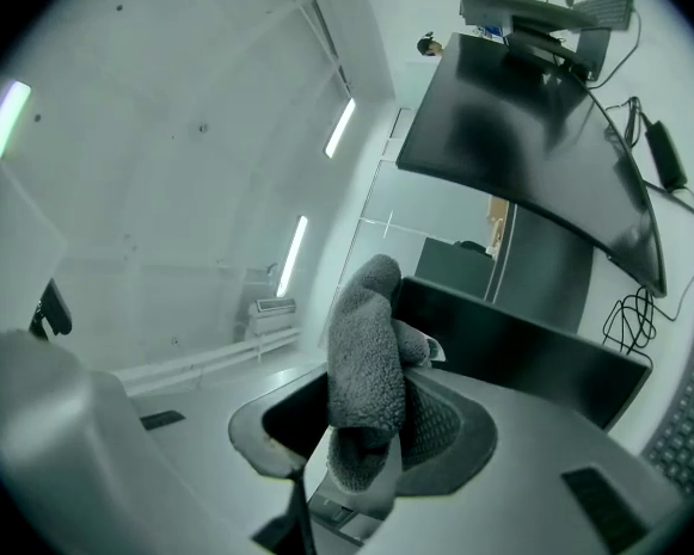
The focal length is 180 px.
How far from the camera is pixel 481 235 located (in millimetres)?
2235

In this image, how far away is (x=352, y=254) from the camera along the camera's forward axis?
2.946m

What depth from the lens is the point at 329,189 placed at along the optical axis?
3174 mm

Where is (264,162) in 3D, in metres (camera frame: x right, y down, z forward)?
(-1.262, -1.706, 2.336)

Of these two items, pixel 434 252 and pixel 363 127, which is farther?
pixel 363 127

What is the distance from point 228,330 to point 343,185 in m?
3.168

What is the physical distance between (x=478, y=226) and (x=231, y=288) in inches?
152.36

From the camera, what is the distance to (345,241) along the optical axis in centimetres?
300.1

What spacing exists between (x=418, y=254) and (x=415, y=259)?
9.1 cm

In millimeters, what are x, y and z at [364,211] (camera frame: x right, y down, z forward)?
(291, -1101, 2901)

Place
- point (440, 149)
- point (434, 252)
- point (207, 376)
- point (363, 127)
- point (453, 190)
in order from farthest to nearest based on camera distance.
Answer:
point (363, 127) → point (453, 190) → point (207, 376) → point (434, 252) → point (440, 149)

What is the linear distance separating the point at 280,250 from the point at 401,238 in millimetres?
2188

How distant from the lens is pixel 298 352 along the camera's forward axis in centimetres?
323.2

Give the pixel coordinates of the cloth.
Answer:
[363, 363]

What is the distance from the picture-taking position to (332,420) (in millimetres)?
81

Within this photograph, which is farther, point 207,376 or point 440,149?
point 207,376

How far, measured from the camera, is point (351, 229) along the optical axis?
297.4cm

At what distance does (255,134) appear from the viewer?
1.985 metres
